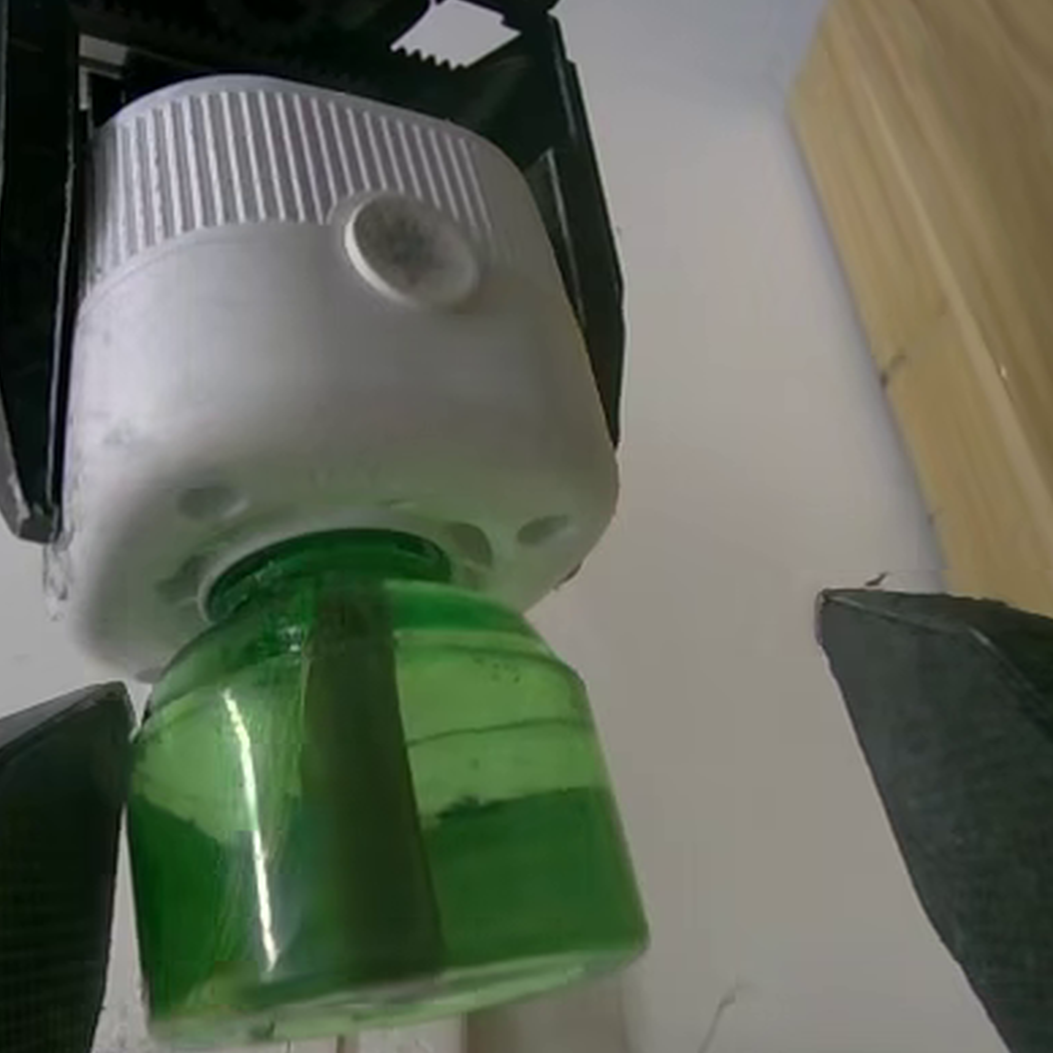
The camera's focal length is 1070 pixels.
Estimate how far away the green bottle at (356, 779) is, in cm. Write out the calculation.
Physical size ≈ 3.9 cm
Endpoints: (128, 817), (595, 741)
Apparent size = √((595 - 128)² + (817 - 741)²) = 473 px
Depth = focal length × physical size / apparent size = 1070 × 3.9 / 473 = 8.8 cm
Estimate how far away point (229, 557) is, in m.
0.09
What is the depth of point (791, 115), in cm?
58.0
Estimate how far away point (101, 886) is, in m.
0.09
